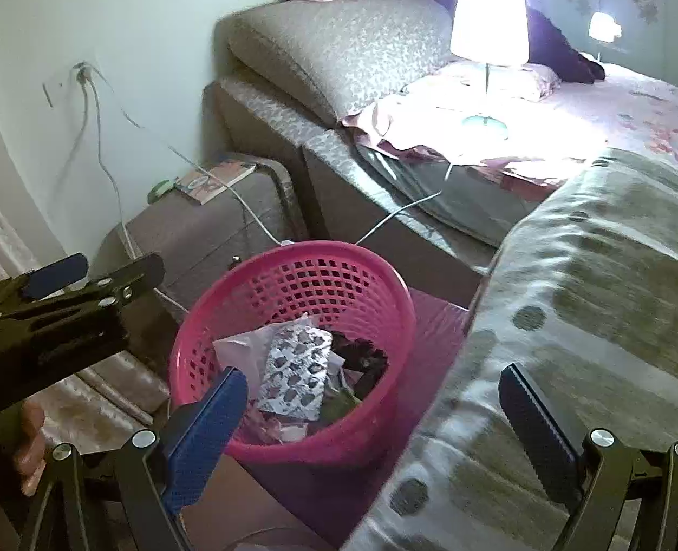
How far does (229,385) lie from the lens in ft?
0.33

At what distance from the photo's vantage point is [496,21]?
44.2cm

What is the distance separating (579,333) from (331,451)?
0.20m

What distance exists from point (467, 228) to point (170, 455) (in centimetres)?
68.3

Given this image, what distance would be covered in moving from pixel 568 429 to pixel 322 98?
870 mm

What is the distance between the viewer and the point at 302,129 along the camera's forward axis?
0.81 metres

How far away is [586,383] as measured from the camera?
110 mm

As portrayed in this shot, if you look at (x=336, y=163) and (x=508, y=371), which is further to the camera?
(x=336, y=163)

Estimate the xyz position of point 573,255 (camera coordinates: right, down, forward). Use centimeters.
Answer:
(13.3, -1.2, 15.8)

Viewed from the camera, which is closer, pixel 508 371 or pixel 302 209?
pixel 508 371

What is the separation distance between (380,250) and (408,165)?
0.22 m

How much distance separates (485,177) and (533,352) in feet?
1.77

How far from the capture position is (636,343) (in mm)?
111

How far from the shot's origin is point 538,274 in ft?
0.53

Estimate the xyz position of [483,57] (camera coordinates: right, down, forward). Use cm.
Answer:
(26.7, -42.8, 50.3)

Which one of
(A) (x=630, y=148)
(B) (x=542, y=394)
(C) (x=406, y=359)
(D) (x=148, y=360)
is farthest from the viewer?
(D) (x=148, y=360)

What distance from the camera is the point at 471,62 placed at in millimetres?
907

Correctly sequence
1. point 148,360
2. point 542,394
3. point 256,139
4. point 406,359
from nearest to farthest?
1. point 542,394
2. point 406,359
3. point 256,139
4. point 148,360

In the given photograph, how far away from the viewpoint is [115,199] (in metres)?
0.84

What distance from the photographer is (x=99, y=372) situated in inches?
25.89

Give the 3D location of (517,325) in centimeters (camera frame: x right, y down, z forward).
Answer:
(8.5, 2.4, 14.3)

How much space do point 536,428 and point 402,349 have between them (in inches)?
5.52

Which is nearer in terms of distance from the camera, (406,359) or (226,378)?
(226,378)
